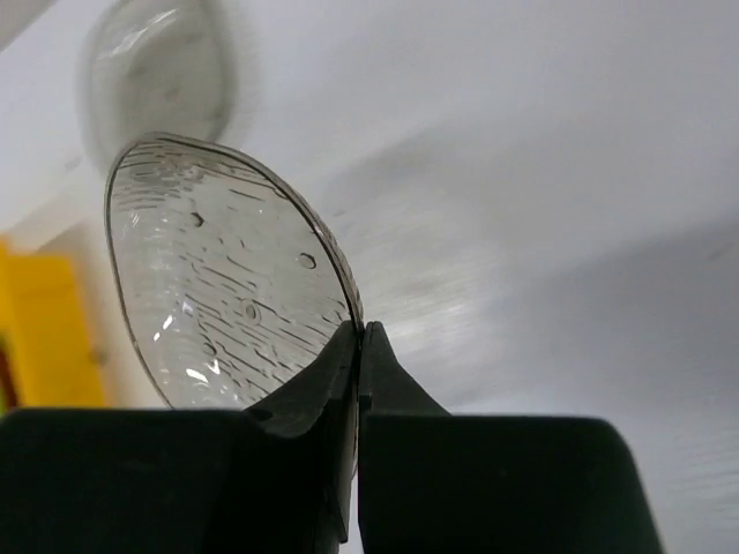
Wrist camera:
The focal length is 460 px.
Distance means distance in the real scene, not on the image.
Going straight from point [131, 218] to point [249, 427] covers 0.18 meters.
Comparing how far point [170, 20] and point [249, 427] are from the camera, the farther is point [170, 20].
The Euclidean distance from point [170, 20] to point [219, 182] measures 0.24 meters.
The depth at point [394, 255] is 0.27 meters.
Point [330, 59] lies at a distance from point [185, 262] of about 0.17 meters.
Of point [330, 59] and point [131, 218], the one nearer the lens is point [131, 218].
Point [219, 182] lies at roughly 0.16 meters from the camera.
